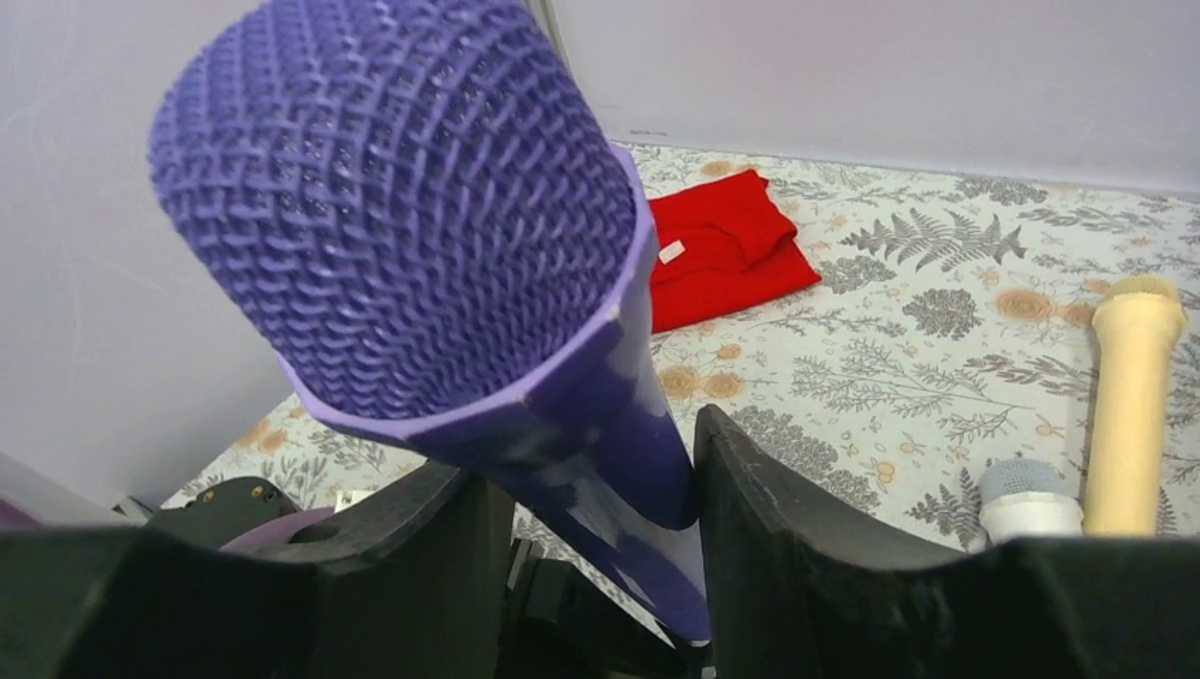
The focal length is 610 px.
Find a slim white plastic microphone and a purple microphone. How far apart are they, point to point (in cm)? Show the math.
Slim white plastic microphone: at (1030, 508), depth ≈ 33.3 cm
Purple microphone: at (402, 198), depth ≈ 5.8 cm
Gap in the image plane ≈ 27.3 cm
Depth gap = 33.3 - 5.8 = 27.5 cm
Total distance = √(gap in the image plane² + depth gap²) = √(27.3² + 27.5²) = 38.7 cm
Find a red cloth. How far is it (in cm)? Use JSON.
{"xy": [739, 268], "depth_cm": 58.6}
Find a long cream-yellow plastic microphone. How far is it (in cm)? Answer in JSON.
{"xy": [1139, 318], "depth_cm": 40.4}
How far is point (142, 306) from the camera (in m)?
0.561
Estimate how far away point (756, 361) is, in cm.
51.7
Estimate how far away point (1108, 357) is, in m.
0.408
